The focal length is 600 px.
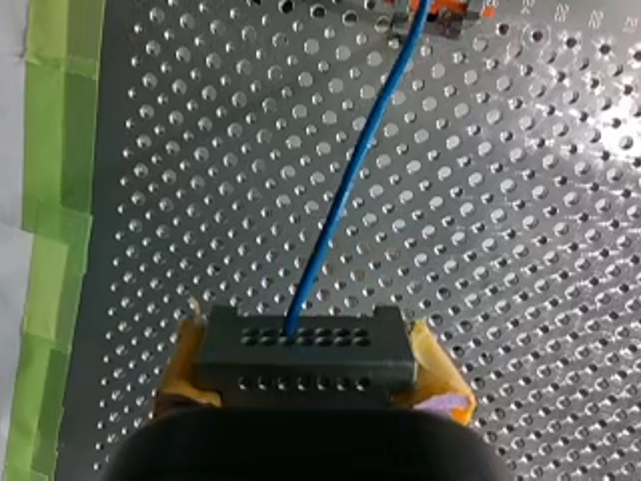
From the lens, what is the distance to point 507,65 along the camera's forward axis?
37.2cm

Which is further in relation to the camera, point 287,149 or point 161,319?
point 161,319

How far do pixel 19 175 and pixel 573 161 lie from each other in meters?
0.371

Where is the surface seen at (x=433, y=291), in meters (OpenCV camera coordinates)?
(0.077, 0.035, 0.416)

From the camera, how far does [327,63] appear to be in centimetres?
38.1

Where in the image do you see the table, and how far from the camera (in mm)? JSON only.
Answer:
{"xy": [519, 201], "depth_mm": 398}

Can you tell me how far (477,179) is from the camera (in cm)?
39.5

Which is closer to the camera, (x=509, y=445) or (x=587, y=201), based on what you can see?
(x=587, y=201)

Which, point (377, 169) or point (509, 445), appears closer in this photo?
point (377, 169)

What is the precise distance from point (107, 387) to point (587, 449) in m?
0.360

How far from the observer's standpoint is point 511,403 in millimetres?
434

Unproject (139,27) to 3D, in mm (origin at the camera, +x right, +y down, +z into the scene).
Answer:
(-115, -136, 385)

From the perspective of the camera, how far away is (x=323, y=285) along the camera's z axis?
16.60 inches

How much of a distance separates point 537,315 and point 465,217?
0.086 m

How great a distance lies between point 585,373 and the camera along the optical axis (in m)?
0.423

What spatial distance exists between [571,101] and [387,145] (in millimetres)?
112

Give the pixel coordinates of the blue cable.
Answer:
[351,181]

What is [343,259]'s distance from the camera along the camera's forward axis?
16.45 inches

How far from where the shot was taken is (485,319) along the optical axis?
420 mm
